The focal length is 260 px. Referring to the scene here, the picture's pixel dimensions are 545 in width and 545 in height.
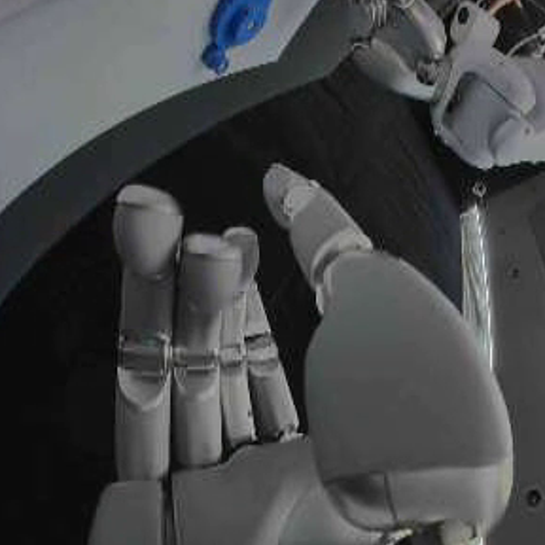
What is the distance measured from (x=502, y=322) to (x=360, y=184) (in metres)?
1.946

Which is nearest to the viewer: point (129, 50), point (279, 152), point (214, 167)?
point (129, 50)

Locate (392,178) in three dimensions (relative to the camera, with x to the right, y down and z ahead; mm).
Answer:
(824, -535, 1616)

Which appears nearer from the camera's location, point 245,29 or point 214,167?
point 245,29

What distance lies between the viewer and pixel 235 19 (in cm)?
17.3

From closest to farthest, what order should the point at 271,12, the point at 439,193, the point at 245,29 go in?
the point at 245,29 → the point at 271,12 → the point at 439,193

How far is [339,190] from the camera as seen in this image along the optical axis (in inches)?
48.35

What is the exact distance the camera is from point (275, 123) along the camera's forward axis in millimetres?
1058

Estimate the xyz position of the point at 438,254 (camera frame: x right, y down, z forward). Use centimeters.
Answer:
(142.0, -14.1, 191.4)

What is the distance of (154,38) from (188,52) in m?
0.045

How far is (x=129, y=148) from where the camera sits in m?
0.232

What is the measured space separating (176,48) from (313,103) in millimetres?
1255

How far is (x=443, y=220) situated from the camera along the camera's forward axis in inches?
85.43

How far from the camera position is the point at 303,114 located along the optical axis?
118.0 centimetres

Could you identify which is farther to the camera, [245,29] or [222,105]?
[222,105]

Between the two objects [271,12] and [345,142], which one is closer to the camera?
[271,12]

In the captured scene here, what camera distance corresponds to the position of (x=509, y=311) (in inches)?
70.45

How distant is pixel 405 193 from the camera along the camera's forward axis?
171.4 centimetres

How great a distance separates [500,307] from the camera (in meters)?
1.880

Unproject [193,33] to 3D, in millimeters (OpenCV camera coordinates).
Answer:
(-66, -153, 169)

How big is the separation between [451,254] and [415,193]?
2.601ft

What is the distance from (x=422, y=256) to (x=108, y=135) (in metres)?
1.987

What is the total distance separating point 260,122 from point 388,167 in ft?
3.456
